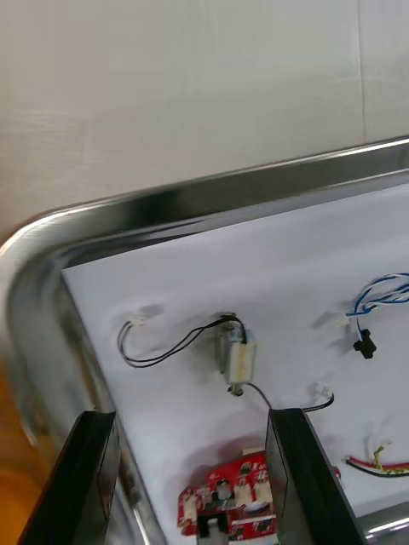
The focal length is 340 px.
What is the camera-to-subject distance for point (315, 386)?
0.176 m

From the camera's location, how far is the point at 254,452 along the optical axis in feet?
0.552

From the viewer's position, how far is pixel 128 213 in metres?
0.106

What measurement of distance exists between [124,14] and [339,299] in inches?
5.83

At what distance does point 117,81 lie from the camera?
0.397ft

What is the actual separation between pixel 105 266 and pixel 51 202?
3.3 cm

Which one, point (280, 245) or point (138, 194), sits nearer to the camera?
point (138, 194)

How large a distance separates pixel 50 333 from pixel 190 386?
7.2 cm

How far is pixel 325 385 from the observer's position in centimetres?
17.7

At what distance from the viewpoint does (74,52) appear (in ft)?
0.383

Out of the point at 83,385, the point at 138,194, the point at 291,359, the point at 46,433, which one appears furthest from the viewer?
the point at 291,359

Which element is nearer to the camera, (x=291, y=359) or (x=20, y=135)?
(x=20, y=135)

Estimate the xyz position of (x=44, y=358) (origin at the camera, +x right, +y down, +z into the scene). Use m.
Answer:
(-0.057, 0.036, 0.126)

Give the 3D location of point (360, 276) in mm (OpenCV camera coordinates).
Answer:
(78, 6, 160)

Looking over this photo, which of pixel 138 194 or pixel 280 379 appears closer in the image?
pixel 138 194

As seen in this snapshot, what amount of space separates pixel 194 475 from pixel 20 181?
0.171 m

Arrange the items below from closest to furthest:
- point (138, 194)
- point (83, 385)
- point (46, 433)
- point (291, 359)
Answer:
point (138, 194) → point (46, 433) → point (83, 385) → point (291, 359)

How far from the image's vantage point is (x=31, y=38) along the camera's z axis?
11.4 centimetres

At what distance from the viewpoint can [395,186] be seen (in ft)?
0.486

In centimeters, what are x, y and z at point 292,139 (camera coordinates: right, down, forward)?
(3.9, -5.1, 13.6)

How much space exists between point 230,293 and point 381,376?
102 mm

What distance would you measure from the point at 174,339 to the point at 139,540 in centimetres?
11.6

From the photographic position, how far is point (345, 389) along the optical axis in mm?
180
